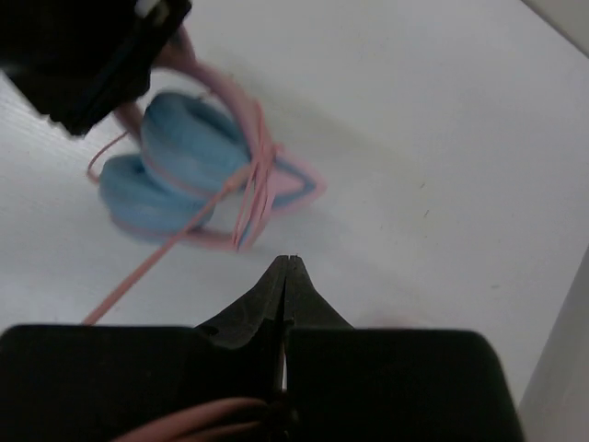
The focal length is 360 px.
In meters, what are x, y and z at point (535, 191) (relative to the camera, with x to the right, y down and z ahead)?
(0.328, -0.038, 0.505)

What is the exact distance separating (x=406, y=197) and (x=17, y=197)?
0.424 meters

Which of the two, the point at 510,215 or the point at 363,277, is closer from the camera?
the point at 363,277

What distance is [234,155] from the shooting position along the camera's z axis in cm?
24.3

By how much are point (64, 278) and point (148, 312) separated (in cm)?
8.9

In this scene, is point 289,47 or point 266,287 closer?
point 266,287

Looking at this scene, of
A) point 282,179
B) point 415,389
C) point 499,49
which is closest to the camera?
point 415,389

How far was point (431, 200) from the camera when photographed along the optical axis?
46.4 cm

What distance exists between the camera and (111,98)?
196mm

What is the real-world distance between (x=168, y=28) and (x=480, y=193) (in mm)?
436

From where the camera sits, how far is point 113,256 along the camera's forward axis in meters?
0.374

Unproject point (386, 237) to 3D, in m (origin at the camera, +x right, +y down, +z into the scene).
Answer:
(0.104, 0.023, 0.450)

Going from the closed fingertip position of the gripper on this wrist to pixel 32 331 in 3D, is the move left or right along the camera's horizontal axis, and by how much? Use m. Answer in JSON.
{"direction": "left", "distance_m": 0.020}

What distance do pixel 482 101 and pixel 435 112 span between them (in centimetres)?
7.5

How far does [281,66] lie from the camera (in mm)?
411

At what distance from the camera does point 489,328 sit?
49.3cm

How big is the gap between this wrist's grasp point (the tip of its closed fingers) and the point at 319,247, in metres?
0.282

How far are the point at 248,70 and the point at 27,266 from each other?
1.002ft

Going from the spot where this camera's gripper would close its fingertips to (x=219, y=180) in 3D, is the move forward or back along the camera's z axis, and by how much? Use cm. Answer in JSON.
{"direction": "forward", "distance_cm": 9.8}

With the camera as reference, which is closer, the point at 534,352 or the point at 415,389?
the point at 415,389

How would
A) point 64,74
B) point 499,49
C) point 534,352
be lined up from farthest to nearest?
point 534,352, point 499,49, point 64,74

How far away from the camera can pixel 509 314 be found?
501mm

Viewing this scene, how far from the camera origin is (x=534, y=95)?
49.9 centimetres

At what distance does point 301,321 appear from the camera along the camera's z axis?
0.081 metres

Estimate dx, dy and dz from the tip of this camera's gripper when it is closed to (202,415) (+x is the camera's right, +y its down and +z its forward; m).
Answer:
(-0.005, 0.002, -0.111)

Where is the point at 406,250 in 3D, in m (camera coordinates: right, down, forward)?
(0.131, 0.041, 0.458)

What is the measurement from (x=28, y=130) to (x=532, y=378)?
2.295ft
